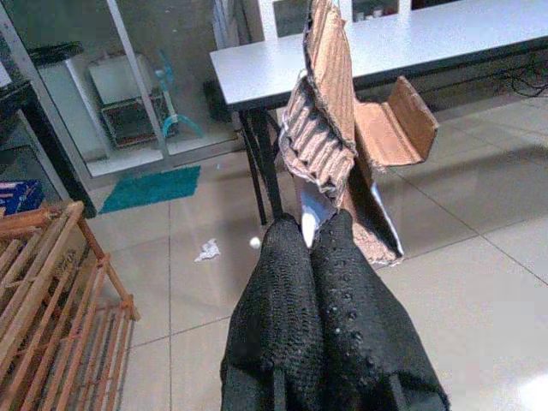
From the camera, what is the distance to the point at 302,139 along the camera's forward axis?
0.342 ft

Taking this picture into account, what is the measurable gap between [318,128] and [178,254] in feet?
4.367

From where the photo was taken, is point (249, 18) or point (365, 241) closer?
point (365, 241)

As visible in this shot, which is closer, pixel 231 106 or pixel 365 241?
pixel 365 241

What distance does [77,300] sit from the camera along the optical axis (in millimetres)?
1050

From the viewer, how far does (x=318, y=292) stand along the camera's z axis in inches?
2.53

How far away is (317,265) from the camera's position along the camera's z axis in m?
0.072

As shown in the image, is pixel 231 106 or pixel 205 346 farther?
pixel 205 346

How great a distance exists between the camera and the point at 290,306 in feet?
0.203

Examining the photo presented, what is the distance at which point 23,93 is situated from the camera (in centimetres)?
133.1

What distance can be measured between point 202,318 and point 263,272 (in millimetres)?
1081

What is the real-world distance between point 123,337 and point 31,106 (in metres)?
1.058

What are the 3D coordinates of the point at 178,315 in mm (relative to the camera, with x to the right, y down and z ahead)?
(-309, 352, 1101)

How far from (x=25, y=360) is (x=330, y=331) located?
915 millimetres

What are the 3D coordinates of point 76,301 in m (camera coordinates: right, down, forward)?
(-0.601, 0.294, 1.045)

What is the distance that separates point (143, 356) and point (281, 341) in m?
1.090

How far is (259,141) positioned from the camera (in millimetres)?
723

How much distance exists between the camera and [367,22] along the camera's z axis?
3.448ft

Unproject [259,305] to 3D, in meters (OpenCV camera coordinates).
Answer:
(-0.003, 0.019, 0.064)

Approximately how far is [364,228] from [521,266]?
1172mm

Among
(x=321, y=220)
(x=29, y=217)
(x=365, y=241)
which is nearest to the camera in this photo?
(x=321, y=220)

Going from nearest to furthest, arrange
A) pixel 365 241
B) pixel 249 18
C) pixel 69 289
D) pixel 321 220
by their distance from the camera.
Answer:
pixel 321 220
pixel 365 241
pixel 69 289
pixel 249 18

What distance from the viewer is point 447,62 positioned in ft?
2.167
